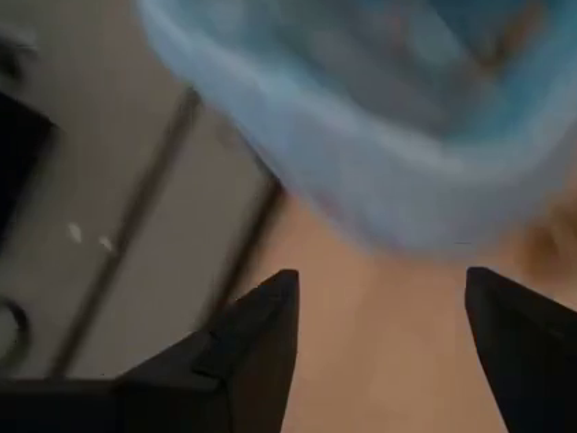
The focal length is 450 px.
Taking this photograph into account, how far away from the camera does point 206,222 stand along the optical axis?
159.3 cm

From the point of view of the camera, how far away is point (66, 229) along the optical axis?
1815 millimetres

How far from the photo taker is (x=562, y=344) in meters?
0.063

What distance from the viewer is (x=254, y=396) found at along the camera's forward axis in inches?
2.77

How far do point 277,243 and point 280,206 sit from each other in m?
0.043

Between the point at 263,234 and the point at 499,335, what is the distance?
0.427 m

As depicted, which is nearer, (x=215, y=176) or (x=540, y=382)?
(x=540, y=382)

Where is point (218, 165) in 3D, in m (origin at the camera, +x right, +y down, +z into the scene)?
(-0.246, -0.186, 1.645)

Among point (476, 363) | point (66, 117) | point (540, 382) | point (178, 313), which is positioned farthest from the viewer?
point (66, 117)

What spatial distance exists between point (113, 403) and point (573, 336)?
0.065 meters

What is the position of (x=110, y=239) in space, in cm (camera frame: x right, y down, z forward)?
(-64.5, 8.2, 172.6)

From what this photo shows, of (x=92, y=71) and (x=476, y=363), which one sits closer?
(x=476, y=363)

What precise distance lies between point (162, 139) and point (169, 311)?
0.664 meters

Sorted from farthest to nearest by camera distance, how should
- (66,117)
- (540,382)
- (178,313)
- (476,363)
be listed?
(66,117) → (178,313) → (476,363) → (540,382)

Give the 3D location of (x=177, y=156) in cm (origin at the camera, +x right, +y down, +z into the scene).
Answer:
(-40.7, -22.4, 172.2)

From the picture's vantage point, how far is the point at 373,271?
447 millimetres

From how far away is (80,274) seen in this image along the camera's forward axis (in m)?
1.725

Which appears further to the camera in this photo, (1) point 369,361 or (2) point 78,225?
(2) point 78,225

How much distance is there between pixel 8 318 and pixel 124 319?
0.508m

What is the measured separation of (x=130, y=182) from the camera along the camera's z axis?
69.61 inches

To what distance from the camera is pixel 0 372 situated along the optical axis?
5.651ft

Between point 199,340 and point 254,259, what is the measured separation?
0.432 metres

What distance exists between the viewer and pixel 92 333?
5.352ft
